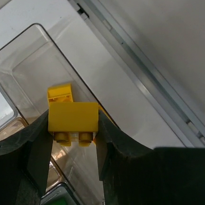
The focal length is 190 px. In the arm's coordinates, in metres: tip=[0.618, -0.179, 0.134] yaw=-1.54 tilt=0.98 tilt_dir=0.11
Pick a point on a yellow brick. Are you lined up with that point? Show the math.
Yellow brick: pixel (73, 117)
Spot straight below the gripper: (74, 114)
Error right in the picture ≈ 0.004 m
Error up in the picture ≈ -0.001 m
Picture right, in the arm's axes = (cos(yaw), sin(yaw)) = (cos(-1.54), sin(-1.54)) = (0.031, -1.000)
Picture up, in the arm's axes = (-sin(yaw), cos(yaw)) = (1.000, 0.031)
Move = error right * picture right + error up * picture up = 0.004 * (0.031, -1.000) + (-0.001) * (1.000, 0.031) = (-0.001, -0.004) m
Target = tip + move = (0.618, -0.179) + (-0.001, -0.004) = (0.617, -0.183) m
Distance to move = sqrt((-0.001)^2 + (-0.004)^2) = 0.004 m
Lined up (within 0.02 m)? 0.004 < 0.02, so yes
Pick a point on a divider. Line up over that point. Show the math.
Divider: pixel (4, 89)
Spot straight below the gripper: (74, 114)
Error right in the picture ≈ -0.088 m
Error up in the picture ≈ 0.026 m
Picture right, in the arm's axes = (cos(yaw), sin(yaw)) = (cos(-1.54), sin(-1.54)) = (0.031, -1.000)
Picture up, in the arm's axes = (-sin(yaw), cos(yaw)) = (1.000, 0.031)
Move = error right * picture right + error up * picture up = -0.088 * (0.031, -1.000) + 0.026 * (1.000, 0.031) = (0.023, 0.089) m
Target = tip + move = (0.618, -0.179) + (0.023, 0.089) = (0.641, -0.090) m
Distance to move = sqrt(0.023^2 + 0.089^2) = 0.092 m
Already lined up (within 0.02 m)? 0.092 >= 0.02, so no
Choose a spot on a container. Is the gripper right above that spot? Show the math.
Container: pixel (30, 77)
Spot straight below the gripper: (74, 114)
Error right in the picture ≈ -0.081 m
Error up in the picture ≈ 0.049 m
Picture right, in the arm's axes = (cos(yaw), sin(yaw)) = (cos(-1.54), sin(-1.54)) = (0.031, -1.000)
Picture up, in the arm's axes = (-sin(yaw), cos(yaw)) = (1.000, 0.031)
Move = error right * picture right + error up * picture up = -0.081 * (0.031, -1.000) + 0.049 * (1.000, 0.031) = (0.046, 0.083) m
Target = tip + move = (0.618, -0.179) + (0.046, 0.083) = (0.664, -0.096) m
Distance to move = sqrt(0.046^2 + 0.083^2) = 0.095 m
Lined up (within 0.02 m)? 0.095 >= 0.02, so no
